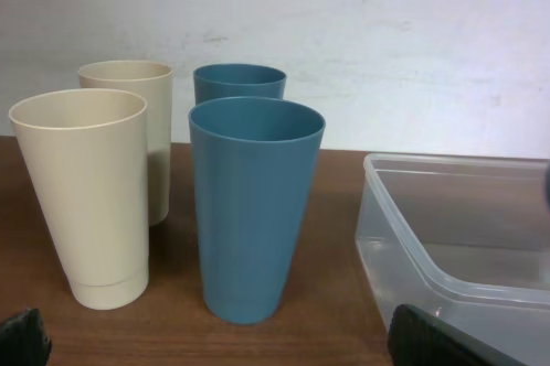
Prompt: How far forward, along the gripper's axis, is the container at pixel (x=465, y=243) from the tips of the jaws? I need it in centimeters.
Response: 26 cm.

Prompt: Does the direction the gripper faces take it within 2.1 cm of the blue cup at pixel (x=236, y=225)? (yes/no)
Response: No.

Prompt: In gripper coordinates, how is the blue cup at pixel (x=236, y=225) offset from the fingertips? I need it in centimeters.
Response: Right 1 cm, then down 5 cm, then forward 14 cm.

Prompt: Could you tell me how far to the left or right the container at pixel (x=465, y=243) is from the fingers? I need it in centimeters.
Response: Right 27 cm.

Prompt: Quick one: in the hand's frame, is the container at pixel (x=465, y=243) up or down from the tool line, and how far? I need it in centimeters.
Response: Down 14 cm.

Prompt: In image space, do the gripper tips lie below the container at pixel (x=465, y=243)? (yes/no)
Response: Yes.

